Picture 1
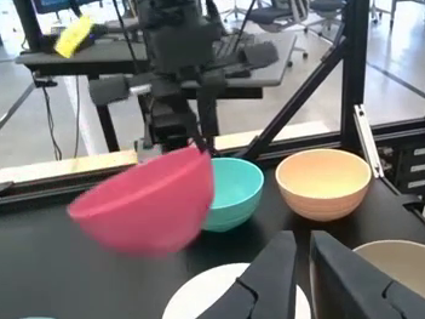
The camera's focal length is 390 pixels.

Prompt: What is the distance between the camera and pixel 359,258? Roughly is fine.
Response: 3 inches.

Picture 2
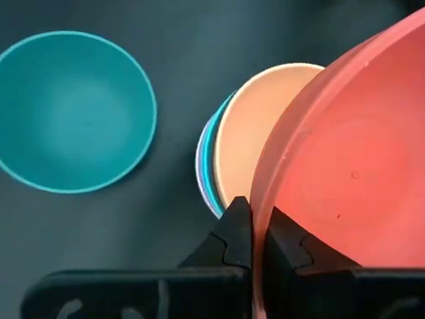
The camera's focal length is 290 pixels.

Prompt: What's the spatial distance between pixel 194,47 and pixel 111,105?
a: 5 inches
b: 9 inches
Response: a

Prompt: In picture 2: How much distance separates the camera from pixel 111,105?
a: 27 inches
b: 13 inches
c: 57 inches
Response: b

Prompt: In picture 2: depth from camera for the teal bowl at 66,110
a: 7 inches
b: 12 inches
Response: b

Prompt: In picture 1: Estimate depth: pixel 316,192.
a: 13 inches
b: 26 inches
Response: b

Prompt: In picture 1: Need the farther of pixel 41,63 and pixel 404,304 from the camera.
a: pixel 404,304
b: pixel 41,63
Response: b

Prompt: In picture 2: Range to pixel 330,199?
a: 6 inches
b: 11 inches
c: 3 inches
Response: a

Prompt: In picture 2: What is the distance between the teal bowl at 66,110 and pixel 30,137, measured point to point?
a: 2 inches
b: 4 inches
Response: a

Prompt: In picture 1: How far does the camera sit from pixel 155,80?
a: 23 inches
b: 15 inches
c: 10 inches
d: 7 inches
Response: b

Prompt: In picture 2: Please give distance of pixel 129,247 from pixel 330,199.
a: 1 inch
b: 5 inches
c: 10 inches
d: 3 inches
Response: c

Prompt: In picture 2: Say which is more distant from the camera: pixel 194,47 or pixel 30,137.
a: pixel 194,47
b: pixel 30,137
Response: a

